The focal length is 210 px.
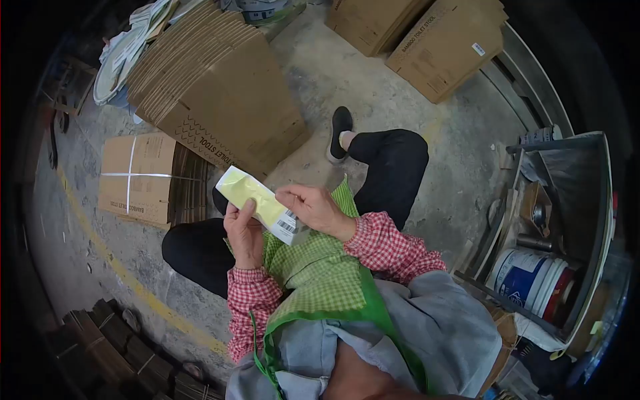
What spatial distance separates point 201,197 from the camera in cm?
74.1

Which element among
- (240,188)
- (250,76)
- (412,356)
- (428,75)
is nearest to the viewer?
(412,356)

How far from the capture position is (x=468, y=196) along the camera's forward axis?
0.91m

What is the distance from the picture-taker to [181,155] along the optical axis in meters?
0.57

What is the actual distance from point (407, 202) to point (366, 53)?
2.675 feet

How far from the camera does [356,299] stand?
25.3 cm

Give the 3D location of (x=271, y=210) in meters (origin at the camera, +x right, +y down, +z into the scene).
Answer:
(-0.097, 0.007, 0.355)

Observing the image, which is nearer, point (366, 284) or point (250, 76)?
point (366, 284)

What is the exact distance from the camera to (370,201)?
1.505ft

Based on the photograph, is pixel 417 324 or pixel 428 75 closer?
pixel 417 324

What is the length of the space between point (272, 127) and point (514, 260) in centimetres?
113.9

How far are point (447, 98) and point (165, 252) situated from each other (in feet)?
4.34

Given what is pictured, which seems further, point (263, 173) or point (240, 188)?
point (263, 173)

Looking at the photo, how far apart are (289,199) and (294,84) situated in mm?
689

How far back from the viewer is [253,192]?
0.34m

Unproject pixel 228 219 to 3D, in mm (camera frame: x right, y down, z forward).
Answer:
(-182, 25, 352)

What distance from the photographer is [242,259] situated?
33.9 centimetres

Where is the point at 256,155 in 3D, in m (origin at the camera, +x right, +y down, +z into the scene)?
(-0.235, -0.171, 0.650)

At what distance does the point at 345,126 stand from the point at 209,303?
102.6cm

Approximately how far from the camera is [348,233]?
0.34 meters

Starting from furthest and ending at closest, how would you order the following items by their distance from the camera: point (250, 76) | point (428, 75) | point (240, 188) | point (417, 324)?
point (428, 75) > point (250, 76) > point (240, 188) > point (417, 324)

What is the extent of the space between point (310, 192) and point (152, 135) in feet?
2.12

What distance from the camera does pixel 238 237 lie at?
1.086ft
